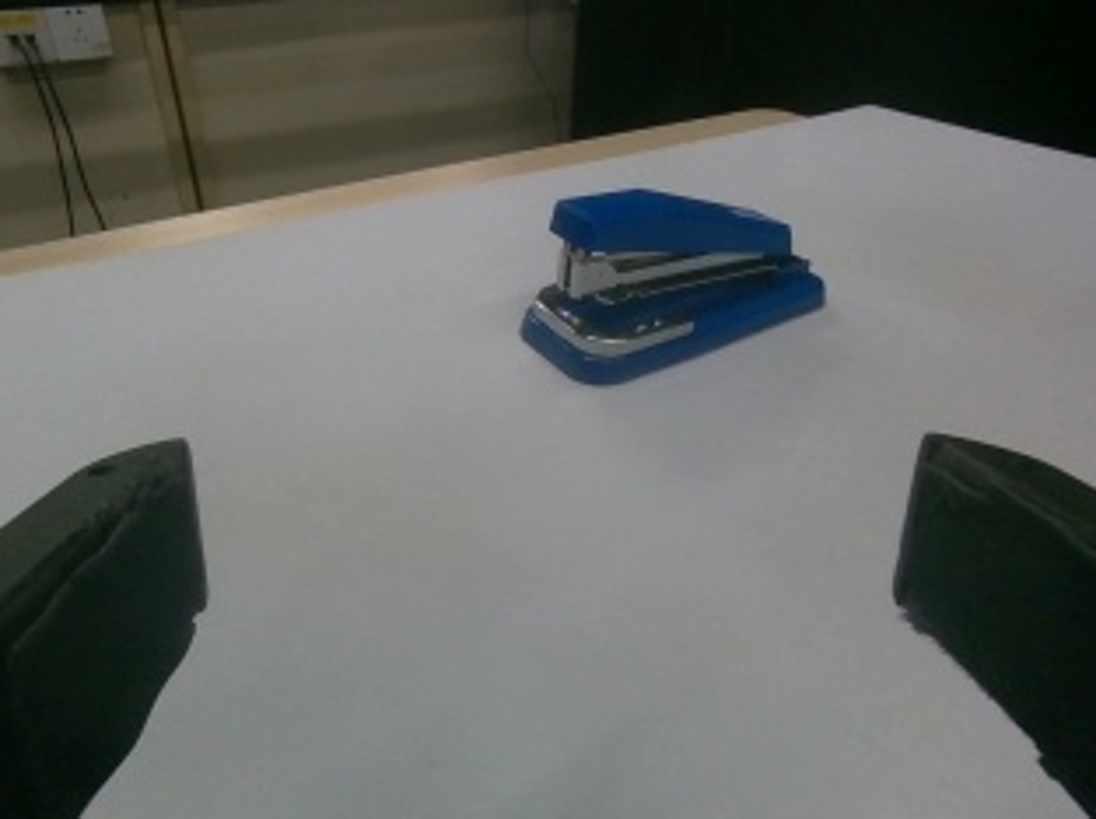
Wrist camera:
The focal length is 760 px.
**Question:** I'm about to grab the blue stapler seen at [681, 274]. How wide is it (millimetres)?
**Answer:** That'd be about 67 millimetres.

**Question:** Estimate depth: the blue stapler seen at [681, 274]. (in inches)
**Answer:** Depth: 12 inches.

